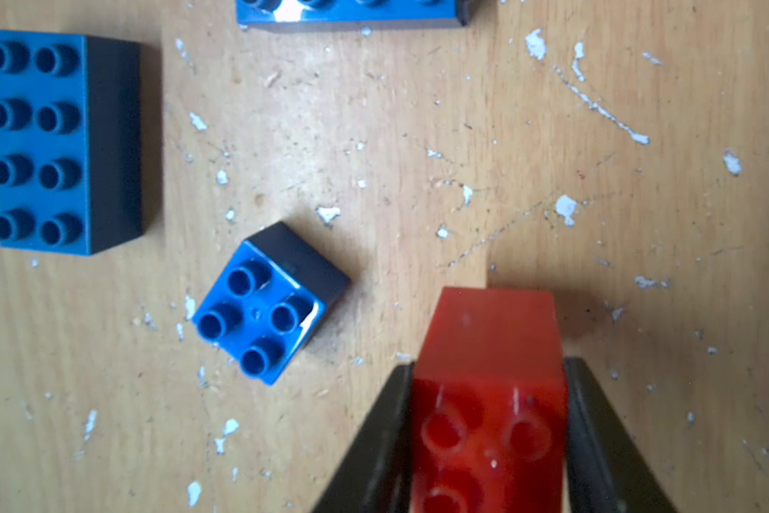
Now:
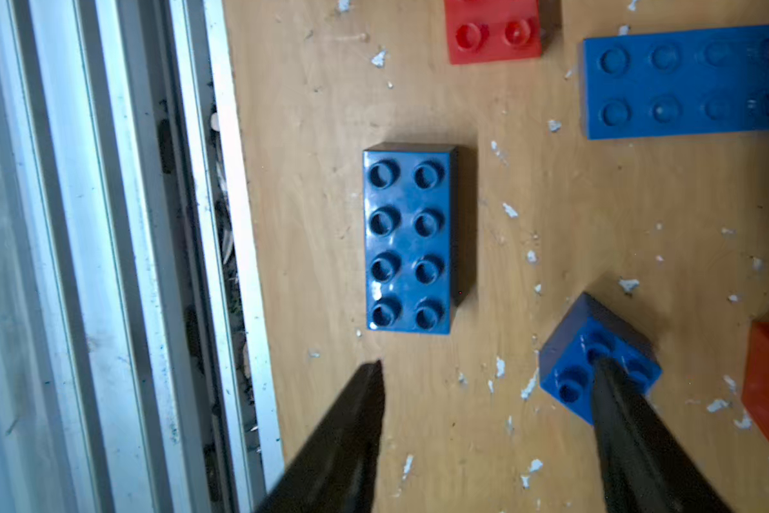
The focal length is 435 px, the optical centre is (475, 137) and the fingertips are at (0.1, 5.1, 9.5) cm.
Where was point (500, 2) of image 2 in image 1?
out of view
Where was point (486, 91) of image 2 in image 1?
out of view
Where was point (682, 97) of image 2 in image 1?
out of view
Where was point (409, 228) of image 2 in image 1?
[35, 122]
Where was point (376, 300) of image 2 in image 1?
out of view
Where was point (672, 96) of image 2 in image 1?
out of view
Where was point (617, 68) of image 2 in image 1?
out of view
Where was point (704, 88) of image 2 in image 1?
out of view
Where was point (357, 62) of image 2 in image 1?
out of view
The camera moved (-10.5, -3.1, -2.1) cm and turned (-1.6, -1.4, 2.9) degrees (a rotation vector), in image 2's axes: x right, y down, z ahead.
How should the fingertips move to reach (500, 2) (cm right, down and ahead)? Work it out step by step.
Match in image 1: out of view, so can't triangulate
Depth by eye ~ 14.4 cm
Right of the camera ~ 0.8 cm
Down from the camera ~ -4.2 cm
From the fingertips = (right, down, depth) - fingertips = (0.8, -4.2, 14.4) - (0.1, 5.1, 9.5) = (0.7, -9.3, 4.9) cm
Between the fingers? no
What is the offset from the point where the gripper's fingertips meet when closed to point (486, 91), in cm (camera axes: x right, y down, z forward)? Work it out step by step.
Match in image 1: out of view, so can't triangulate
Depth by eye ~ 16.7 cm
Right of the camera ~ 0.4 cm
Down from the camera ~ -1.6 cm
From the fingertips = (right, down, depth) - fingertips = (0.4, -1.6, 16.7) - (0.1, 5.1, 9.5) = (0.3, -6.7, 7.2) cm
Between the fingers? no
